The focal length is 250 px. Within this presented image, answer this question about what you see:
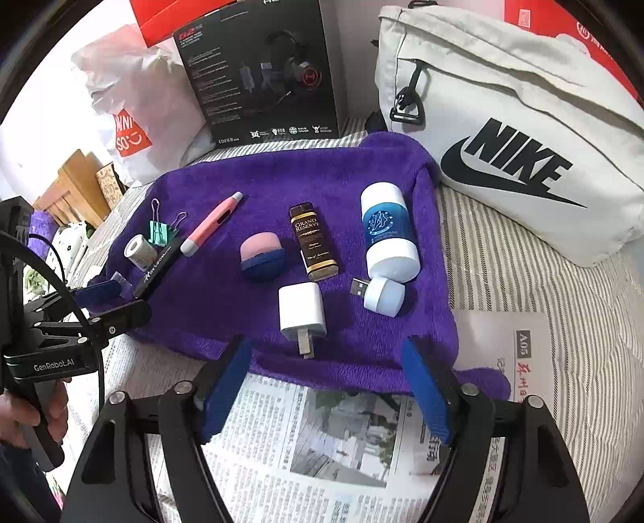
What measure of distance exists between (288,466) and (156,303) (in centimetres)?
18.4

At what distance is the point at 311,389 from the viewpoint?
0.484 ft

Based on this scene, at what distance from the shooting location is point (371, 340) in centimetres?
15.5

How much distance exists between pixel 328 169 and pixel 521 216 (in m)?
0.20

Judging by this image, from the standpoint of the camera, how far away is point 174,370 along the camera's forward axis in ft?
0.54

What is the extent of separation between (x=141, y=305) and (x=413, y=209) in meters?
0.22

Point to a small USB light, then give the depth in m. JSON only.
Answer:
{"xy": [382, 296], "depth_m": 0.149}

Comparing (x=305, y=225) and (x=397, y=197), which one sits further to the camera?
(x=305, y=225)

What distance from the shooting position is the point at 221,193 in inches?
10.43

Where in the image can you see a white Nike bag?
[519, 133]

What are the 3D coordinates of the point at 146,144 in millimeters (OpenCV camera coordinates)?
(-274, -197, 264)

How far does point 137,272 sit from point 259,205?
16.3 centimetres

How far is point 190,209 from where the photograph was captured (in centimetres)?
26.4

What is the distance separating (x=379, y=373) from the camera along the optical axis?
0.369ft

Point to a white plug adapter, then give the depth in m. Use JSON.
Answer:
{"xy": [302, 312], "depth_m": 0.144}

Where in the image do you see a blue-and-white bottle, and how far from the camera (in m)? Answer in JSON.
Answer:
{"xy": [389, 233], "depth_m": 0.155}

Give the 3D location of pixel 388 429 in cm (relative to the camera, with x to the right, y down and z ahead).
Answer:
(3.7, 9.5, 12.7)

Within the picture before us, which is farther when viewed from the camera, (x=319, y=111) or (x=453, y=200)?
(x=319, y=111)

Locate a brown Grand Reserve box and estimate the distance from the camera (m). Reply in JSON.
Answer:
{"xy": [314, 241], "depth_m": 0.193}

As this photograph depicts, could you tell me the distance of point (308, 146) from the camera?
1.020ft

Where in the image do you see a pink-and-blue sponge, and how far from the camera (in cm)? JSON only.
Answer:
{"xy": [262, 258], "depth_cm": 18.1}

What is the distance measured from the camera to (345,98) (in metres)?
0.32

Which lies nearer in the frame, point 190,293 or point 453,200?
point 190,293
